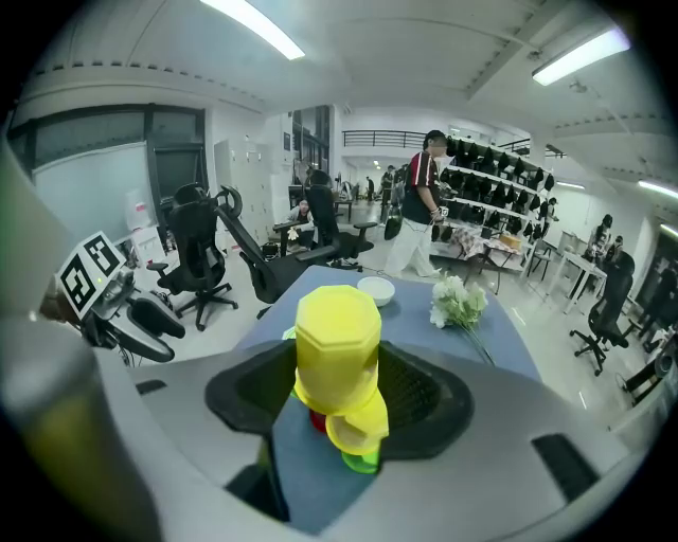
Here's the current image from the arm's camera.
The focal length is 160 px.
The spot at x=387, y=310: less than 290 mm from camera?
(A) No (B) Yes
A
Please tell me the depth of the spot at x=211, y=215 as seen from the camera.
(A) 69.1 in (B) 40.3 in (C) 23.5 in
B
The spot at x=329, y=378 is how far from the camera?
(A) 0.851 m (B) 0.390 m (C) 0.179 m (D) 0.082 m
D
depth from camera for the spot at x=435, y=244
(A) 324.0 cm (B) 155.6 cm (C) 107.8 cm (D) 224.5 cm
D
